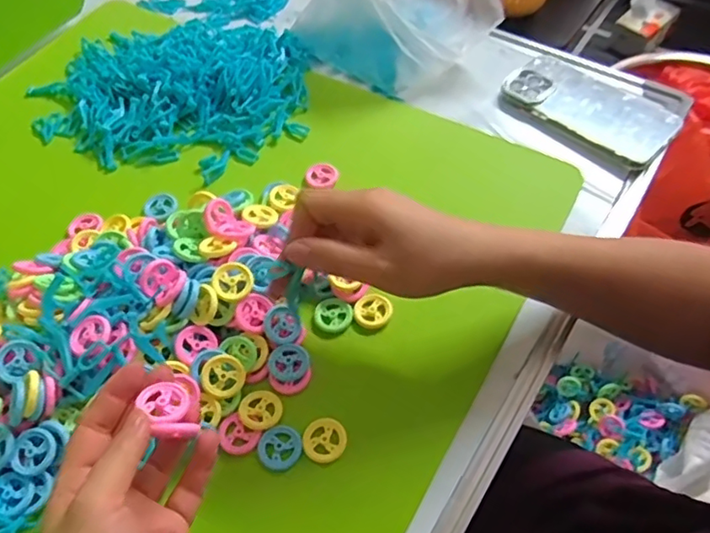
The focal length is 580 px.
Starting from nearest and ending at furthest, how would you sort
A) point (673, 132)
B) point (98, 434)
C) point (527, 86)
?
point (98, 434) < point (673, 132) < point (527, 86)

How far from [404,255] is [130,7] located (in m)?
0.532

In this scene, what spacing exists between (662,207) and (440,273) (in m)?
0.739

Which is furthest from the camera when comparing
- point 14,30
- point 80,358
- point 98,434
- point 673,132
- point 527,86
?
point 14,30

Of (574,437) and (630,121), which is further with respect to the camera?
(574,437)

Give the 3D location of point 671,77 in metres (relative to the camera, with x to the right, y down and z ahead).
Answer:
(0.620, -0.370, 1.116)

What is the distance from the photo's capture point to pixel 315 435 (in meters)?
0.396

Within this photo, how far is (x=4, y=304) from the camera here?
450 mm

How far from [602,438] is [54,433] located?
59.0 centimetres

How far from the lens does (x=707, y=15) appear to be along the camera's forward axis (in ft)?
4.463

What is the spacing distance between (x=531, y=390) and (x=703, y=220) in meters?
0.673

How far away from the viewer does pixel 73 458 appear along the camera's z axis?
31.6cm

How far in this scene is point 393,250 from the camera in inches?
13.36

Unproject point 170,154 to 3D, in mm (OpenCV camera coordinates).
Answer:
(-175, -106, 553)

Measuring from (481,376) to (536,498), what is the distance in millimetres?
137

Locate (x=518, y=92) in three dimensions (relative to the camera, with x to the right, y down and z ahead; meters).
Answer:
(0.163, -0.173, 0.571)

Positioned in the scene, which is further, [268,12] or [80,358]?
[268,12]

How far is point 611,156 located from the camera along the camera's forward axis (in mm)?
523

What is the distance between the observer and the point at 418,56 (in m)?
0.566

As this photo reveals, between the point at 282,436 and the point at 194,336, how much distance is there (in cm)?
9.6

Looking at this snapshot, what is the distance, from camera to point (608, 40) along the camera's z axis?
1317 millimetres

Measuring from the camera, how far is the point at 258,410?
1.331ft

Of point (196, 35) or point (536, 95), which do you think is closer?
point (536, 95)
